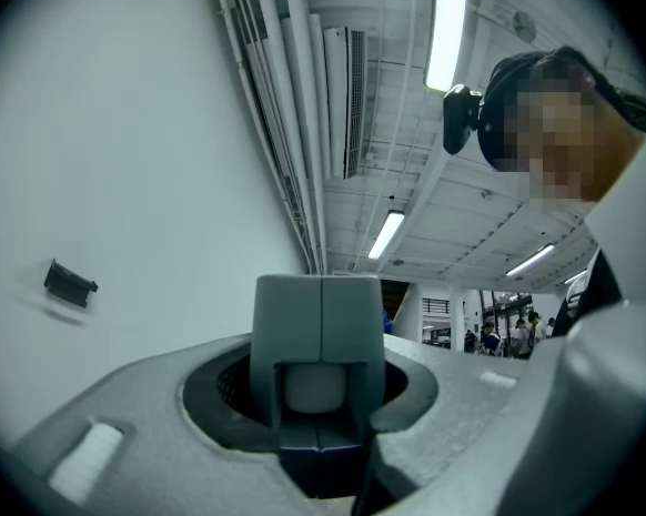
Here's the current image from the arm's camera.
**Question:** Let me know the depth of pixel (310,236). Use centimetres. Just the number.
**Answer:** 250.6

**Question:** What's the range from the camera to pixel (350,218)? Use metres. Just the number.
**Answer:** 2.539

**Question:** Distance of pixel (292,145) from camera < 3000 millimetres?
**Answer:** Yes

